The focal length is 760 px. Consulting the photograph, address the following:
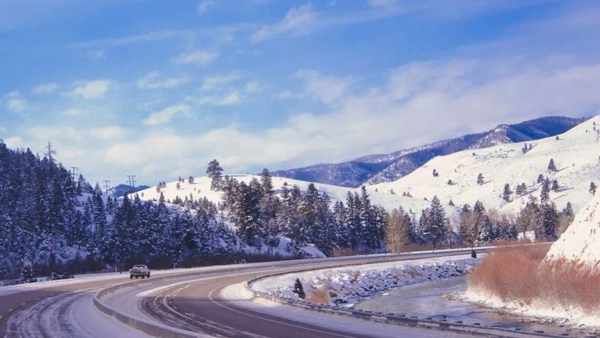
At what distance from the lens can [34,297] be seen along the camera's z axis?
167 feet

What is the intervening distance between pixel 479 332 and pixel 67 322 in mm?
17505

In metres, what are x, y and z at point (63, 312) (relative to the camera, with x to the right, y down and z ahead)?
(-11.85, 7.23, 37.01)

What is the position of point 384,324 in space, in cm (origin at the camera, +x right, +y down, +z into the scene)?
(316, 591, 2856)

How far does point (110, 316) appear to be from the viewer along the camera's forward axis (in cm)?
3268

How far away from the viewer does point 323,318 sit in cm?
3206

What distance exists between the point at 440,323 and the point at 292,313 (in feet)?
35.6

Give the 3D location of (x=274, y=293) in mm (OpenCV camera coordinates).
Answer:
(-1830, 8754, 52654)

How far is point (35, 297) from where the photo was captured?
51826 mm

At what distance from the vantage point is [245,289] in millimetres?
51184

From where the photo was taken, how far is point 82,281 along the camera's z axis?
2841 inches

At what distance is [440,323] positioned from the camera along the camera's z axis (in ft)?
84.0

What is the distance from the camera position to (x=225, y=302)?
143 ft

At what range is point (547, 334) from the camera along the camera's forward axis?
23.7 metres
